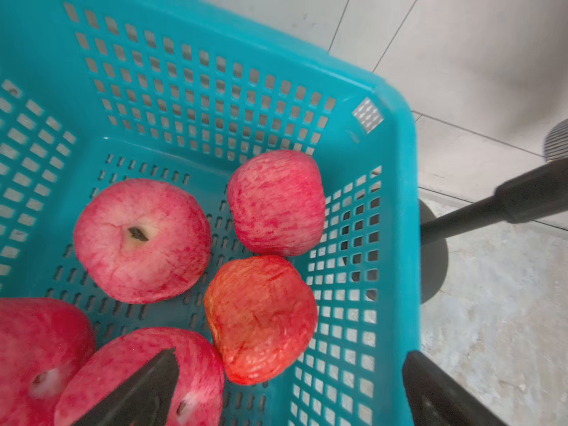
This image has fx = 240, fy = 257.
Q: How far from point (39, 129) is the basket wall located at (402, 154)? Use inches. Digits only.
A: 9.3
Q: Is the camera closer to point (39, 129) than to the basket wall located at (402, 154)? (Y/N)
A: N
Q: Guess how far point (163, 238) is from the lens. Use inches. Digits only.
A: 5.2
